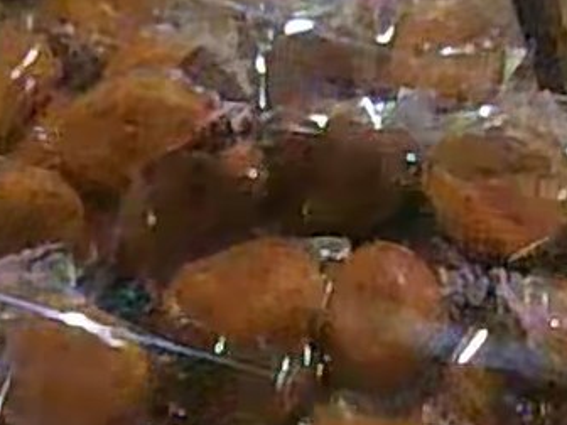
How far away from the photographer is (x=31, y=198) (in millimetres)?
646

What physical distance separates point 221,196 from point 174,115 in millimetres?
50

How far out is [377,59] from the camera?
2.207 ft

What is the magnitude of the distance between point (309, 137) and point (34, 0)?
0.21 meters

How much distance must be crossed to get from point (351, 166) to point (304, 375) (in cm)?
11.5

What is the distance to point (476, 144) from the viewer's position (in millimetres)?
634

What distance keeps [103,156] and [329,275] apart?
133 millimetres

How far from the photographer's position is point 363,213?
24.70 inches

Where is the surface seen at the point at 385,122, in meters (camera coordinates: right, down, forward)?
(0.056, -0.049, 0.644)

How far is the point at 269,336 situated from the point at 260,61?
156 millimetres

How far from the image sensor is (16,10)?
73.0 centimetres

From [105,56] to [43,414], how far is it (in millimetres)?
211

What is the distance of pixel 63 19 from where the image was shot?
72.5 cm

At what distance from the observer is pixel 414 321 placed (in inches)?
23.92

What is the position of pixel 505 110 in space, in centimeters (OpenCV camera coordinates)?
(12.2, -5.6, 64.7)

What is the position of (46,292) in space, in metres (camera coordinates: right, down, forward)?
(-0.120, 0.041, 0.614)

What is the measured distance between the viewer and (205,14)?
715 mm

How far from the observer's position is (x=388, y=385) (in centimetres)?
59.9
